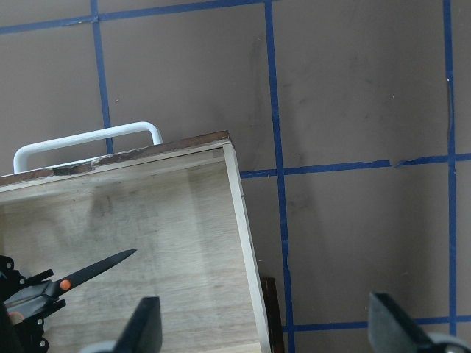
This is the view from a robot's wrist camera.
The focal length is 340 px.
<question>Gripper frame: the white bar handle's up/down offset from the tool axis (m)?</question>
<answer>Up: 0.055 m.</answer>
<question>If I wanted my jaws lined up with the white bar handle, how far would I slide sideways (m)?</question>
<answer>Left: 0.251 m.</answer>
